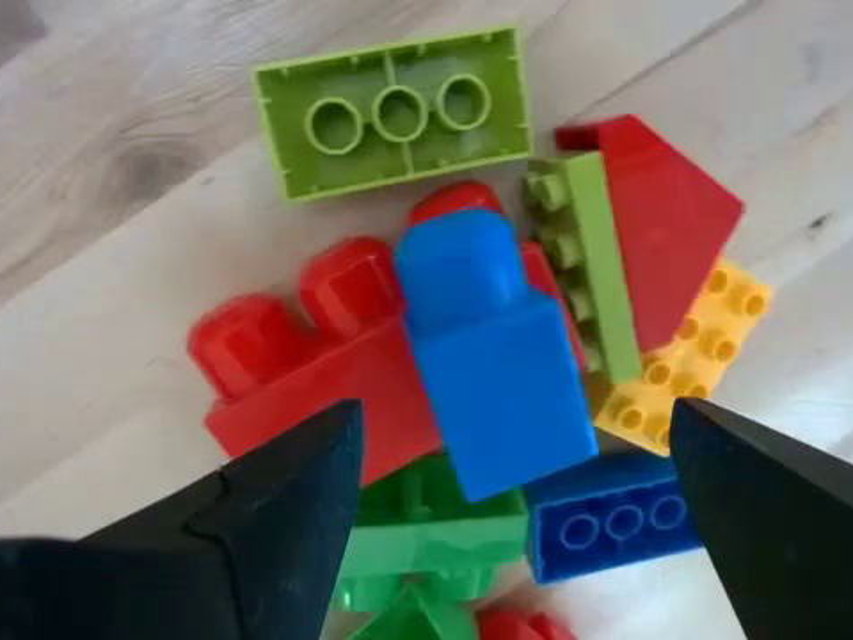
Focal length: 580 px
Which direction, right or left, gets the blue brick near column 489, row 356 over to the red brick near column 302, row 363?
left

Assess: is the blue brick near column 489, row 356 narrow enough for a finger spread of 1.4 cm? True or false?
false

